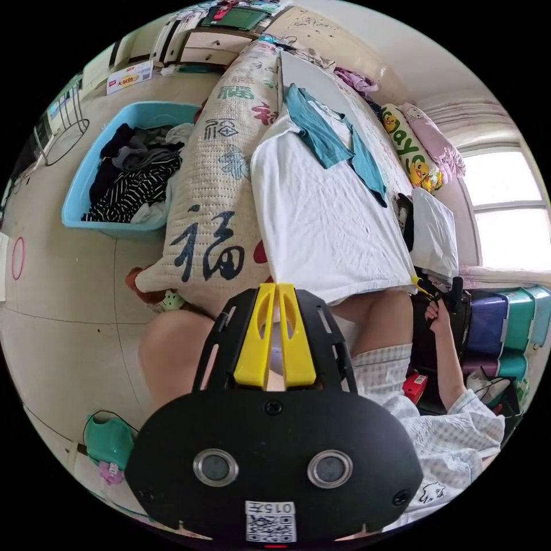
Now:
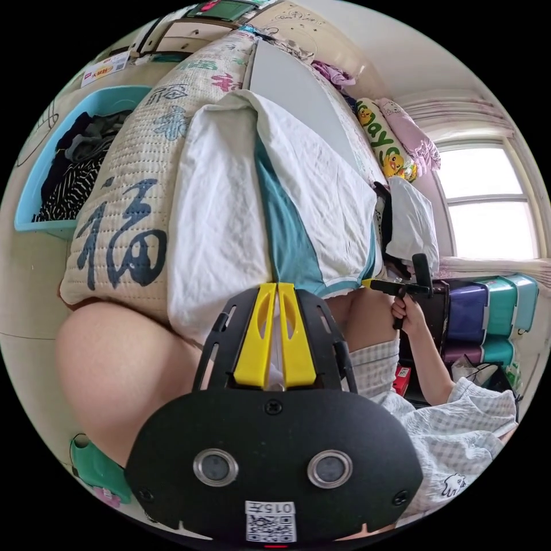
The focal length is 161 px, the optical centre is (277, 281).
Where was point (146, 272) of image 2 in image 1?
[231, 272]
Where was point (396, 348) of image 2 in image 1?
[408, 351]
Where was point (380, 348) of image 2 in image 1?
[393, 350]
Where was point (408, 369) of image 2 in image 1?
[425, 377]
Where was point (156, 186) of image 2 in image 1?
[234, 216]
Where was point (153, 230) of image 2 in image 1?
[235, 246]
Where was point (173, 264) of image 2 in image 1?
[248, 268]
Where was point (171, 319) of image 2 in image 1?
hidden
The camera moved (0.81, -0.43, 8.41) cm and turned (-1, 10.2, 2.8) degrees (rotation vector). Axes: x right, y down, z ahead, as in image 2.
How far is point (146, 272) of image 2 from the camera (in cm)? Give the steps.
In image 1: (231, 272)
Lens distortion: too large to triangulate
Depth ≈ 10.0 cm
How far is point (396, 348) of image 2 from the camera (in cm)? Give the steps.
In image 1: (408, 351)
Lens distortion: too large to triangulate
Depth ≈ 35.8 cm
